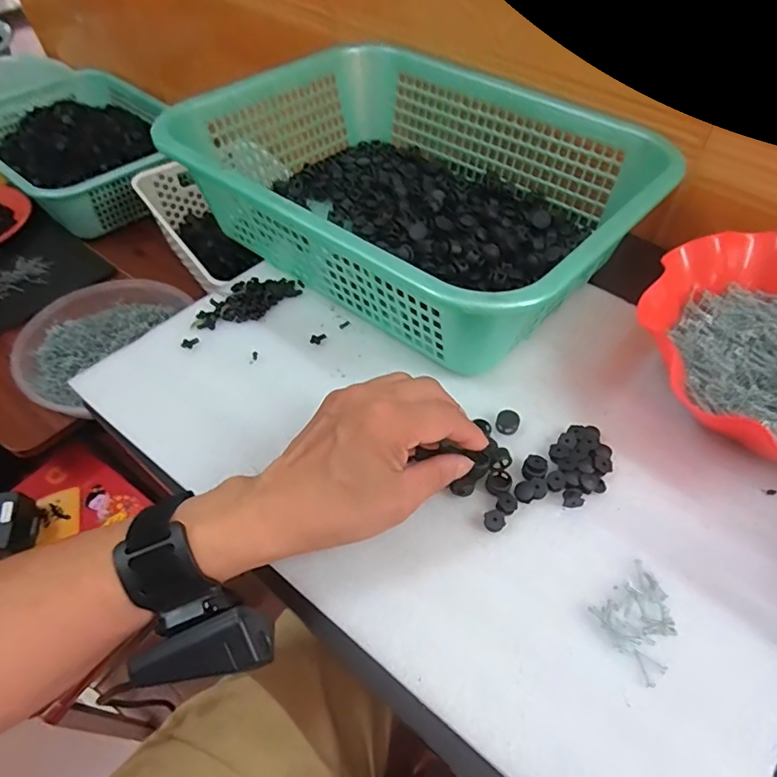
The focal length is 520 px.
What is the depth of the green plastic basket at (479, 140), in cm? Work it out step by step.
Edges: (179, 102), (547, 317)
Physical span ≈ 37.7 cm
Span in the image = √((547 − 179)² + (317 − 102)²) = 426 px
Depth = focal length × physical span ÷ span in the image = 520 × 37.7 ÷ 426 = 46.0 cm
